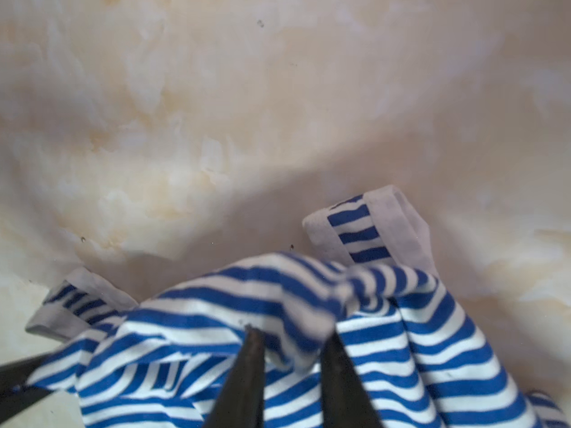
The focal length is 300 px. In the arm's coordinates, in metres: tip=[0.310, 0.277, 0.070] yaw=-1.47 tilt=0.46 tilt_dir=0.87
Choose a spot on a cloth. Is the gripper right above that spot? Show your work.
Cloth: pixel (427, 406)
Spot straight below the gripper: (326, 265)
Gap right in the picture ≈ 0.045 m
Gap up in the picture ≈ -0.041 m
Picture right, in the arm's axes = (cos(yaw), sin(yaw)) = (cos(-1.47), sin(-1.47)) = (0.101, -0.995)
Picture up, in the arm's axes = (-sin(yaw), cos(yaw)) = (0.995, 0.101)
Move = gap right · picture right + gap up · picture up = 0.045 · (0.101, -0.995) + (-0.041) · (0.995, 0.101) = (-0.036, -0.049) m
Target = tip + move = (0.310, 0.277) + (-0.036, -0.049) = (0.274, 0.228) m
Length of the move = √((-0.036)² + (-0.049)²) = 0.061 m
Lined up (within 0.02 m)? 0.061 ≥ 0.02, so no
